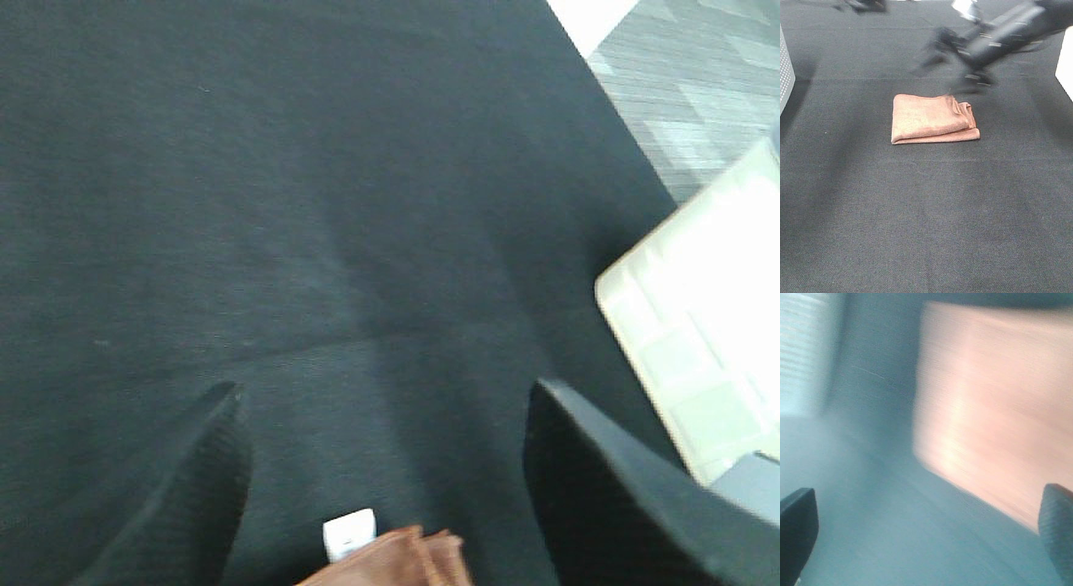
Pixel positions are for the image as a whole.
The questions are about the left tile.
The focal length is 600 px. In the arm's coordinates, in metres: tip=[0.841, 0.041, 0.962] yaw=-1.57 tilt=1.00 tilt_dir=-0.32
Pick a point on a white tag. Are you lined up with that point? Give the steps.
White tag: pixel (350, 532)
Where the gripper would land if lowered straight down: (168, 553)
Gap right in the picture ≈ 0.093 m
Gap up in the picture ≈ 0.015 m
Picture right, in the arm's axes = (cos(yaw), sin(yaw)) = (cos(-1.57), sin(-1.57)) = (0.001, -1.000)
Picture up, in the arm's axes = (-sin(yaw), cos(yaw)) = (1.000, 0.001)
Move = gap right · picture right + gap up · picture up = 0.093 · (0.001, -1.000) + 0.015 · (1.000, 0.001) = (0.015, -0.093) m
Target = tip + move = (0.841, 0.041) + (0.015, -0.093) = (0.856, -0.052) m
Length of the move = √(0.015² + (-0.093)²) = 0.094 m
Lined up (within 0.02 m)? 0.094 ≥ 0.02, so no
